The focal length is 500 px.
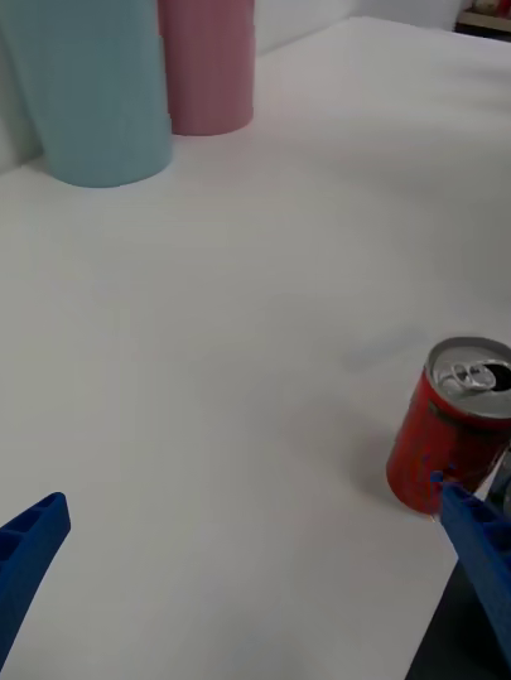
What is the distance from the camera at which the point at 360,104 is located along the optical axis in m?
0.749

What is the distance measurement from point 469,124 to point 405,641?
67.8 centimetres

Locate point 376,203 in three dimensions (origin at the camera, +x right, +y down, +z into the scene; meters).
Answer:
(0.132, -0.148, 0.546)

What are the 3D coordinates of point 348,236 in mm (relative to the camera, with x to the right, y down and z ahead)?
(93, -103, 500)

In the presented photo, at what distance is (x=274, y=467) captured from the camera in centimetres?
31.4

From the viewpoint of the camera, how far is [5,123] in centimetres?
58.8

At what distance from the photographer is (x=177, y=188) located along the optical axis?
0.573m

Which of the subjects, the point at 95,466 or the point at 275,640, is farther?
the point at 95,466

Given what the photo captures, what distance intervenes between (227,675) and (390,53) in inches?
39.26

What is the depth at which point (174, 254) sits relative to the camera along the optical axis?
48.3cm

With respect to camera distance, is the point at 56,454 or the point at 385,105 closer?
the point at 56,454

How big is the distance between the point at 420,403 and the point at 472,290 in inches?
9.23

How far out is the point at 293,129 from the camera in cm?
68.5

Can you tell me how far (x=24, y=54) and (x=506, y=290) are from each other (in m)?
0.507

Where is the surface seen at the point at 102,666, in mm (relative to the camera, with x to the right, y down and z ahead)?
(-75, 161, 235)

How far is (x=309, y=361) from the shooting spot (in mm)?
379

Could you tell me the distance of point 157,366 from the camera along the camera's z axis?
0.378 m

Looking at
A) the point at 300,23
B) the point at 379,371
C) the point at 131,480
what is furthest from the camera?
the point at 300,23

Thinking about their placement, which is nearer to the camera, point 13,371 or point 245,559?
point 245,559

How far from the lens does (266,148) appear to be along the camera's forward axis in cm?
64.5

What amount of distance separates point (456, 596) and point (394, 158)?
789 mm

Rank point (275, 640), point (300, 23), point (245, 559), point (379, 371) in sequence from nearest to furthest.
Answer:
point (275, 640) < point (245, 559) < point (379, 371) < point (300, 23)
